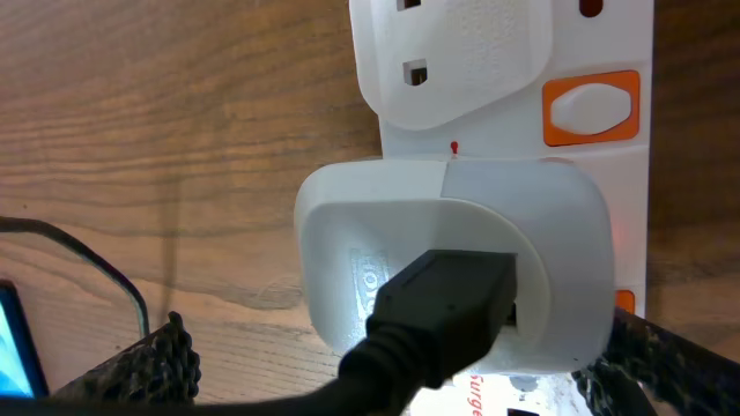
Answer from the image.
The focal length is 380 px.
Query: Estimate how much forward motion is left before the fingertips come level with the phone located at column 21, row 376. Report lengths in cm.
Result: 13.2 centimeters ahead.
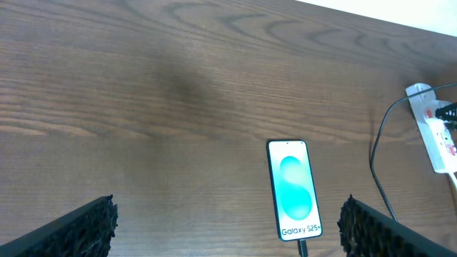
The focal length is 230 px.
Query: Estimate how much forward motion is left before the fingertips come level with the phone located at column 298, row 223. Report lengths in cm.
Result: 18.8 centimeters ahead.
